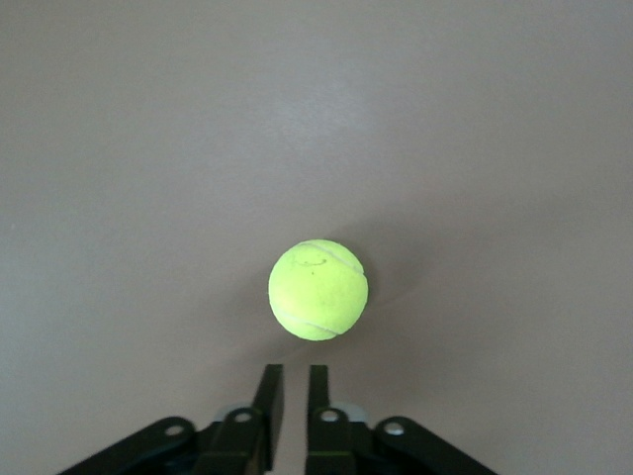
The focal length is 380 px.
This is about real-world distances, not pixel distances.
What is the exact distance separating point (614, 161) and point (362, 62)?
190mm

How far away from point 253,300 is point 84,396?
0.156m

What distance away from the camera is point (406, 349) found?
287mm

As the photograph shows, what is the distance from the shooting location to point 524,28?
25.6 centimetres

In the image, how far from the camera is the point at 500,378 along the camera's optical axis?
28.9cm

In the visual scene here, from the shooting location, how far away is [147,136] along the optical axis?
0.886ft

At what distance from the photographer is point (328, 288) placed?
0.239m

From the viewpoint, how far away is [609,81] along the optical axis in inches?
10.23

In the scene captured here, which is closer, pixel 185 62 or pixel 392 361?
pixel 185 62

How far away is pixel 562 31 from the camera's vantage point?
0.256 meters

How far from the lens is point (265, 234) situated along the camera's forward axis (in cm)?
27.8

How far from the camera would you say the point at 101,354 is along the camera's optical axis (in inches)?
11.49

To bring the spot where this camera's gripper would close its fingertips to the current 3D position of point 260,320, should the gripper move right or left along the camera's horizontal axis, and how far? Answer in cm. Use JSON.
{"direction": "left", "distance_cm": 3.4}

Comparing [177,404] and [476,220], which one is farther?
[177,404]

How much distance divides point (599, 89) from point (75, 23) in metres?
0.362

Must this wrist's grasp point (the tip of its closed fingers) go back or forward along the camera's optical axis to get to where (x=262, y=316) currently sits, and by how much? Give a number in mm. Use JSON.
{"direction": "forward", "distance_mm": 122}

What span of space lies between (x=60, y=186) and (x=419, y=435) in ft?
0.951

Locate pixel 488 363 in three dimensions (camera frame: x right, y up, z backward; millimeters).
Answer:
(127, -92, -287)

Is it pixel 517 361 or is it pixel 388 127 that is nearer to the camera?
pixel 388 127

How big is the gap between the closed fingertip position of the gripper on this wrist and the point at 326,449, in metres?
0.068

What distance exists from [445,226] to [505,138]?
0.073 metres

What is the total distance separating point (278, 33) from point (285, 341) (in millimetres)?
219

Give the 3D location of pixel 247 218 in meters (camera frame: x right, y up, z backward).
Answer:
(-0.052, 0.017, -0.277)

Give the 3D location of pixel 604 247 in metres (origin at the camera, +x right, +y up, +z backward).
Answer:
(0.206, -0.004, -0.274)

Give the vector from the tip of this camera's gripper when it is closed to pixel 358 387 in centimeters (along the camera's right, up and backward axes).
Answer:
(4.0, -4.9, -12.7)
